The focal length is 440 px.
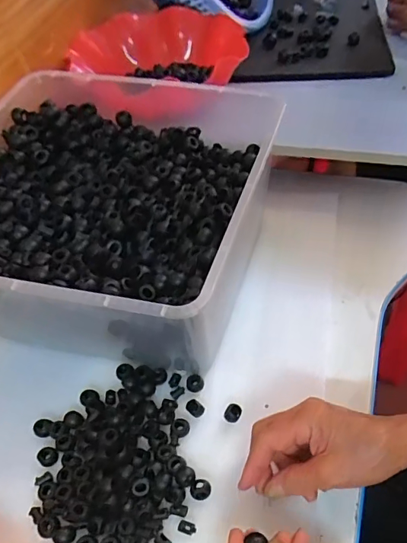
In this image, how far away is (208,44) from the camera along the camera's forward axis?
2.569ft

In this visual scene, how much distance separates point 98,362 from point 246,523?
0.222 meters

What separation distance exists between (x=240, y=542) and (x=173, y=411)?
0.523ft

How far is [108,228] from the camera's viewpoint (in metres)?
0.452

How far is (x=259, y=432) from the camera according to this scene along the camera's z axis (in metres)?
0.341

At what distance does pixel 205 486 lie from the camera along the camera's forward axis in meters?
0.356

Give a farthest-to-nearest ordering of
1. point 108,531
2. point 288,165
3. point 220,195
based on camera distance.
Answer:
point 288,165
point 220,195
point 108,531

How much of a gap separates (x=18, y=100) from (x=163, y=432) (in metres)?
0.410

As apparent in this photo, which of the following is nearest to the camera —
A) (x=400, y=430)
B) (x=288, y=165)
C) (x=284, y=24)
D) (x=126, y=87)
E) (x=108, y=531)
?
(x=400, y=430)

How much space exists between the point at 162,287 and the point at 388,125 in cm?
38.1

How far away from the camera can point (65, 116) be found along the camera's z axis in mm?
584

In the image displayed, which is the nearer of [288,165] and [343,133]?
[343,133]

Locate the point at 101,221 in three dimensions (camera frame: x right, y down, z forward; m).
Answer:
(-0.093, -0.041, 0.460)

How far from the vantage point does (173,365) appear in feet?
1.452

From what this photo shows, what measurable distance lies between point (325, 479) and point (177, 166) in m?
0.364

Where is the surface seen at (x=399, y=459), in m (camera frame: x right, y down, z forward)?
(0.147, 0.140, 0.296)

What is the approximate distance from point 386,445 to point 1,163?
464 millimetres

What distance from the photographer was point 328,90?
0.670 metres

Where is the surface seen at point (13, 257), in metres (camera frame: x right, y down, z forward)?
(-0.168, -0.006, 0.442)

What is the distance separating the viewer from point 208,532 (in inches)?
13.30

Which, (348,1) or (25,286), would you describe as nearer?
(25,286)

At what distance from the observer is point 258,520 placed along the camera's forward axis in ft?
1.122

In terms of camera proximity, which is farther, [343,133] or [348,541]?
[343,133]
